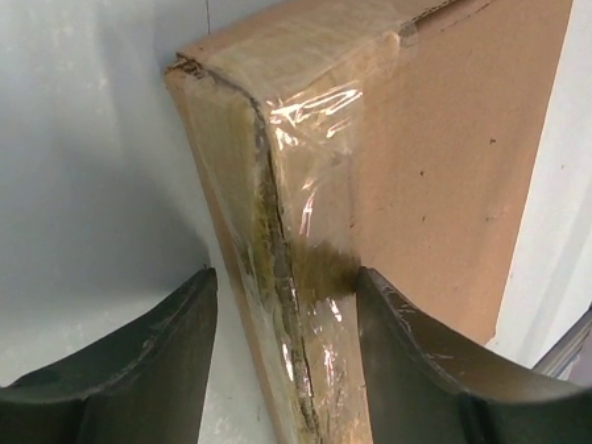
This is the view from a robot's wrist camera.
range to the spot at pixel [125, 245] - 4.9 in.
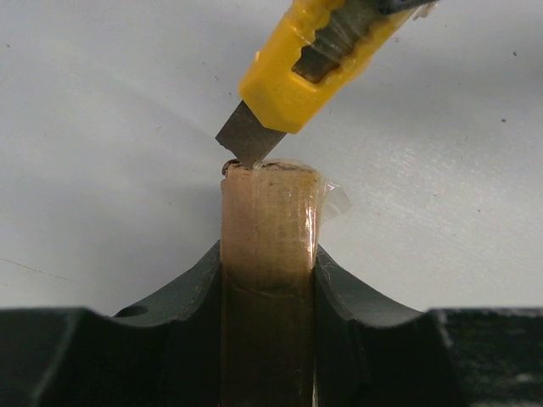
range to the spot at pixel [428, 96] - 9.3 in.
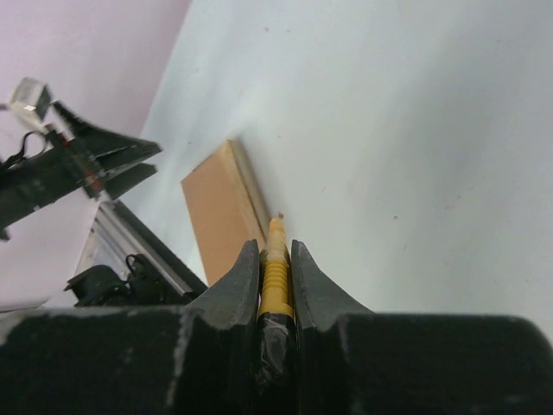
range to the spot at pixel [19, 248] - 28.5 in.
